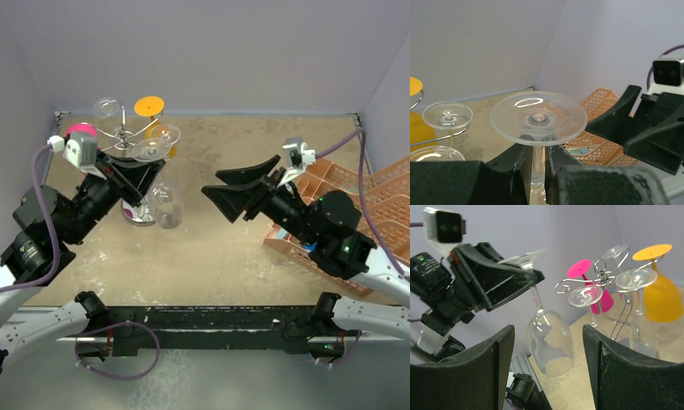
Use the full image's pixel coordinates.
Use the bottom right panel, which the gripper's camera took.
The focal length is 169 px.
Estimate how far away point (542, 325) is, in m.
0.230
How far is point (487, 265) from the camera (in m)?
0.226
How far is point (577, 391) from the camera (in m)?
0.564
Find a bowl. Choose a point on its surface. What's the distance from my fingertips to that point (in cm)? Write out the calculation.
Where the fingertips would meet: at (548, 327), depth ≈ 15.0 cm
Bowl: at (550, 344), depth ≈ 23.4 cm
Forward = object depth − fingertip depth = 23.4 − 15.0 = 8.4 cm
Right of the fingertips ≈ 0.2 cm
Down from the fingertips ≈ 3.2 cm
Distance = √(forward² + right² + down²) = √(8.4² + 0.2² + 3.2²) = 9.0 cm
